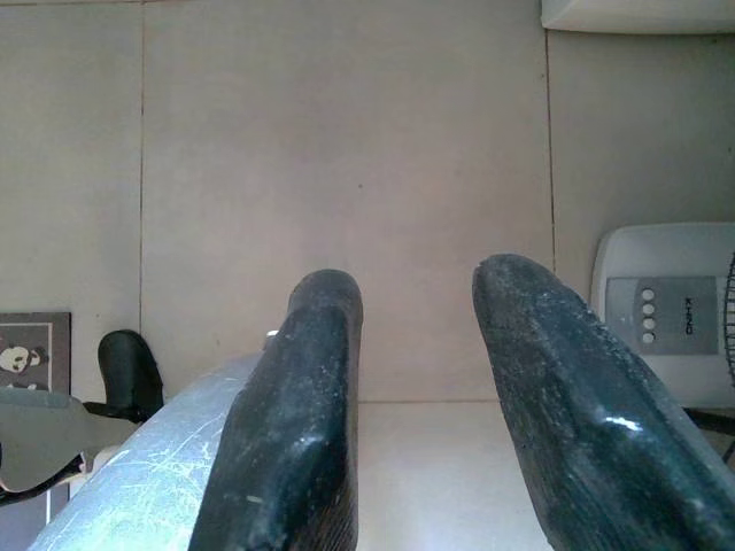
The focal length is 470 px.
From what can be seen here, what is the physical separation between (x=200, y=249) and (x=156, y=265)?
0.222ft

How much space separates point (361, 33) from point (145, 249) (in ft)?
1.444

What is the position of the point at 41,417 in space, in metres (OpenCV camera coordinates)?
(-0.280, 0.128, 0.394)

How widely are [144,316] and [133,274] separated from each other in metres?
0.061

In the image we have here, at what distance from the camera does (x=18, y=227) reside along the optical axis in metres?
0.667

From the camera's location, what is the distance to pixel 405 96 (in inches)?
25.86

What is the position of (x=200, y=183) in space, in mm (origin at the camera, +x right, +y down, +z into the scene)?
(-240, -123, 661)

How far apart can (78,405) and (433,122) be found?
55.0 centimetres

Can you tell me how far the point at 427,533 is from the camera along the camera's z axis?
629 mm

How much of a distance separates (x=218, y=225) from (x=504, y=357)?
63.2 cm

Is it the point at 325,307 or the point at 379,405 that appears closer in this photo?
the point at 325,307

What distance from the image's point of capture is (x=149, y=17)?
0.671m

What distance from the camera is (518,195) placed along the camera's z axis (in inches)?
25.54

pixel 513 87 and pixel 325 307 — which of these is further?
pixel 513 87

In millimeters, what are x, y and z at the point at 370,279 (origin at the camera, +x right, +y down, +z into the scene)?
(4, 15, 650)

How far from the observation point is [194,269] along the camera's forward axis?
25.90 inches

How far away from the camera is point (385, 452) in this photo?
639 millimetres

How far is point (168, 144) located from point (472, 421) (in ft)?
1.921

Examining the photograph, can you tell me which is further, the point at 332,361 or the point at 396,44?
the point at 396,44

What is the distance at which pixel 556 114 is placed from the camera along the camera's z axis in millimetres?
653

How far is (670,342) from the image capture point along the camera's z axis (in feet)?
1.895
